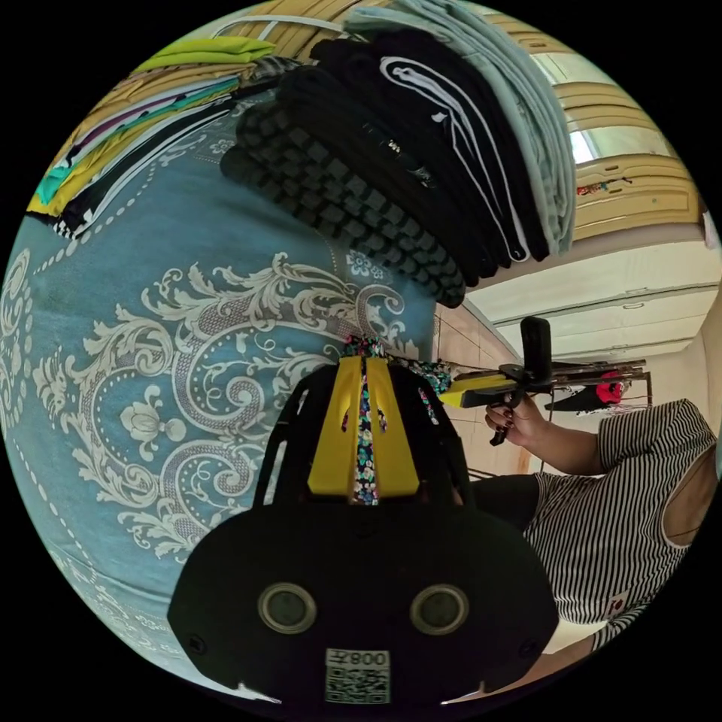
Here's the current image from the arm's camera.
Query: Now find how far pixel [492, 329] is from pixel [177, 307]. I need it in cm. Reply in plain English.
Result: Going straight from pixel [177, 307] to pixel [492, 329] covers 305.2 centimetres.
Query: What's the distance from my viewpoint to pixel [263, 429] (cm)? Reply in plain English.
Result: Pixel [263, 429] lies at roughly 24.5 centimetres from the camera.
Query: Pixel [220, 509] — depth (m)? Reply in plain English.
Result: Looking through the camera, pixel [220, 509] is about 0.198 metres away.
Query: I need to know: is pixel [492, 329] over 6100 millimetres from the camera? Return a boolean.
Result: False
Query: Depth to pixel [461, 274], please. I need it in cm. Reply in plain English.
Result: In this image, the depth of pixel [461, 274] is roughly 38.8 centimetres.
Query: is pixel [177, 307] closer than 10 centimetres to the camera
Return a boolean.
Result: False
